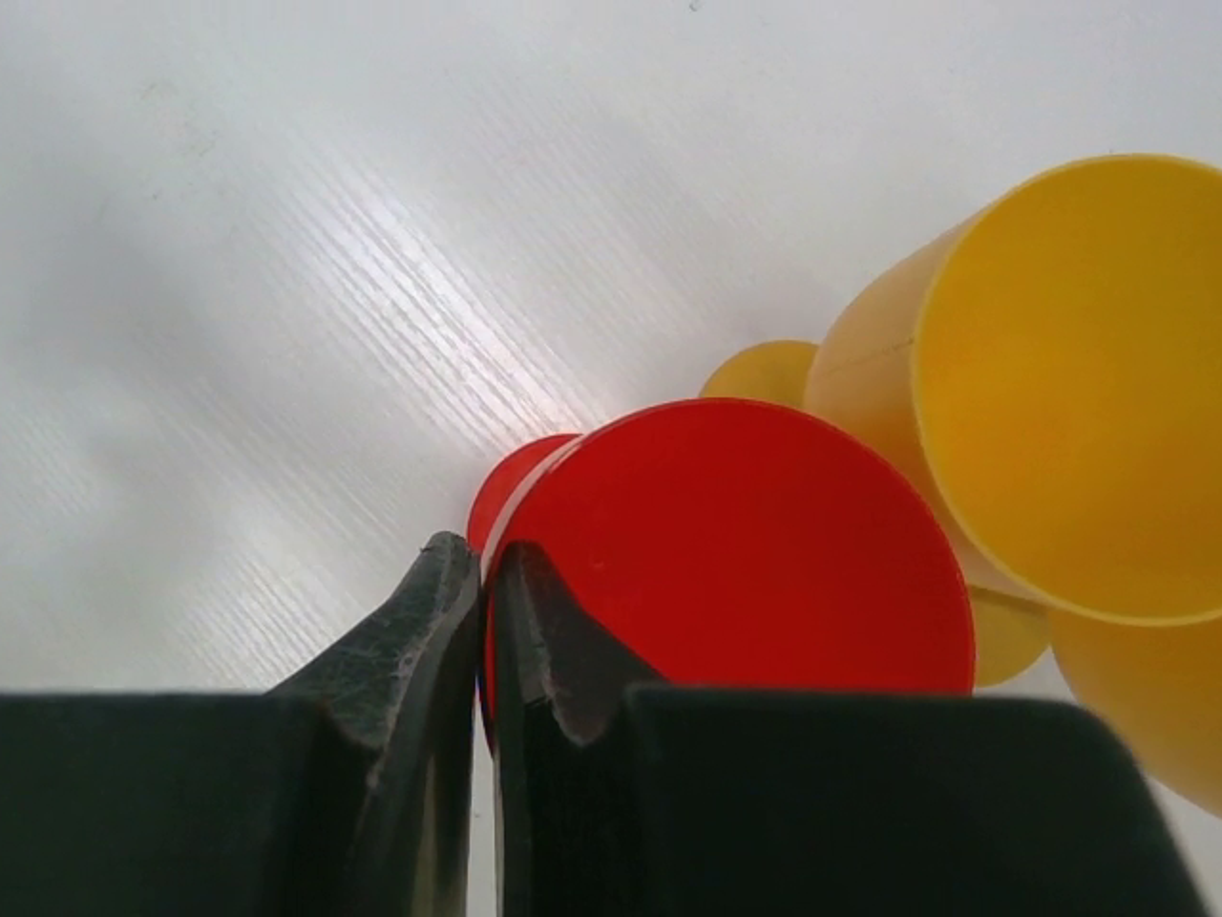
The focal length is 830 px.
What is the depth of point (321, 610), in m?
0.30
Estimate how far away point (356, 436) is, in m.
0.30
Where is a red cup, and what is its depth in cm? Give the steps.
Location: (745, 543)
Endpoints: (490, 535), (952, 550)
Span in pixels = √((952 − 490)² + (550 − 535)²) = 462 px
True span ≈ 7.5 cm
Depth = focal length × true span / span in pixels = 830 × 7.5 / 462 = 13.5 cm
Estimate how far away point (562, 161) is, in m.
0.30
